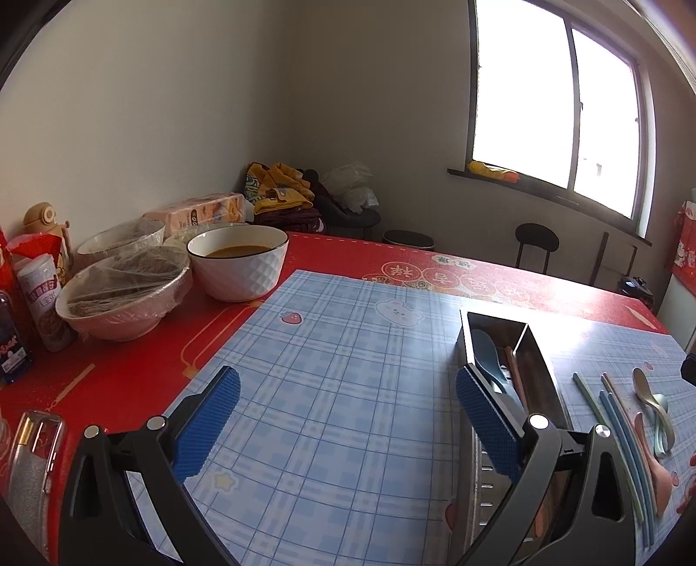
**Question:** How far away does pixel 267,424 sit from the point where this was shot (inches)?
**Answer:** 7 inches.

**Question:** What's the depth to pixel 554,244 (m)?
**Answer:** 0.99 meters.

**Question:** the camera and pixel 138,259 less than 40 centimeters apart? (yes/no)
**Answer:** Yes.

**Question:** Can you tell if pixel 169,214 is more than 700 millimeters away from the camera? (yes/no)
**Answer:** No.

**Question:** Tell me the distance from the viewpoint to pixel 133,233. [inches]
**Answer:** 15 inches.

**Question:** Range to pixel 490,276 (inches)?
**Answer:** 19 inches.

